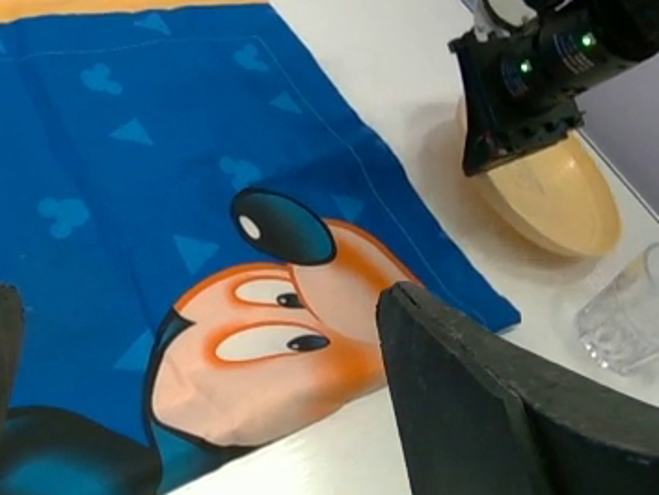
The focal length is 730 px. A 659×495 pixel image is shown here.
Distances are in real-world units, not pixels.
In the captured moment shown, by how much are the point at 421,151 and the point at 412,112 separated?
0.05 meters

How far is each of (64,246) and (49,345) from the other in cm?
7.2

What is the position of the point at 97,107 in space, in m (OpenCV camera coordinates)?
(-0.180, -0.109, 0.545)

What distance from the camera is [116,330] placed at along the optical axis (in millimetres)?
446

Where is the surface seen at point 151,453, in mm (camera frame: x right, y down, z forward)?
(-101, 117, 409)

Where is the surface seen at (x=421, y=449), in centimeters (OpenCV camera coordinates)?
(1.4, 3.2, 12.2)

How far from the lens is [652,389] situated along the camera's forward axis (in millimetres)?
644

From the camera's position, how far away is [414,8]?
846mm

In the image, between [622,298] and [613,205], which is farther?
[613,205]

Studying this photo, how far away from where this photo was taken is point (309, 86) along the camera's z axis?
26.49 inches

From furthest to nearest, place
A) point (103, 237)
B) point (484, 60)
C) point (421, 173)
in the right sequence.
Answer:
point (421, 173)
point (484, 60)
point (103, 237)

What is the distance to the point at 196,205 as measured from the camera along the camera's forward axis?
1.746 feet

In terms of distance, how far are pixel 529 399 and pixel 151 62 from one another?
1.867ft

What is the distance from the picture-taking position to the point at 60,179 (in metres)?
0.49

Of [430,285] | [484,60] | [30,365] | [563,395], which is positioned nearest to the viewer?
[563,395]

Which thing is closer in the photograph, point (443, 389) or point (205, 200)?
point (443, 389)

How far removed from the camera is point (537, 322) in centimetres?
62.8

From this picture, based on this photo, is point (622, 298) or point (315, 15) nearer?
point (622, 298)

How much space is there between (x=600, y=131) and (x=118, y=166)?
1.993 ft

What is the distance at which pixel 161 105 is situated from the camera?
57.7 centimetres

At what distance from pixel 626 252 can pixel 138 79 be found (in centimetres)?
48.8

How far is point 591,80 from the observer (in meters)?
0.49

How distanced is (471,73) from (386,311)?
43.4cm
